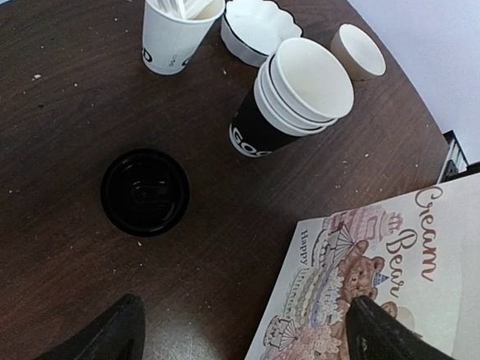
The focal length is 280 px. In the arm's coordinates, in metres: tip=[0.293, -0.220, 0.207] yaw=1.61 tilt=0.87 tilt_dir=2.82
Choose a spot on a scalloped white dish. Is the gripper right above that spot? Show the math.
Scalloped white dish: at (255, 26)
Spot straight below the gripper: (170, 285)
Gap right in the picture ≈ 0.090 m
Gap up in the picture ≈ 0.392 m
Picture right, in the arm's axes = (cos(yaw), sin(yaw)) = (cos(1.61), sin(1.61)) = (-0.039, 0.999)
Picture up, in the arm's axes = (-sin(yaw), cos(yaw)) = (-0.999, -0.039)
Move = gap right × picture right + gap up × picture up = 0.090 × (-0.039, 0.999) + 0.392 × (-0.999, -0.039) = (-0.395, 0.075) m
New position = tip + move = (0.293, -0.220) + (-0.395, 0.075) = (-0.102, -0.145) m
Length of the move = √((-0.395)² + 0.075²) = 0.402 m
Lined up (within 0.02 m)? 0.402 ≥ 0.02, so no
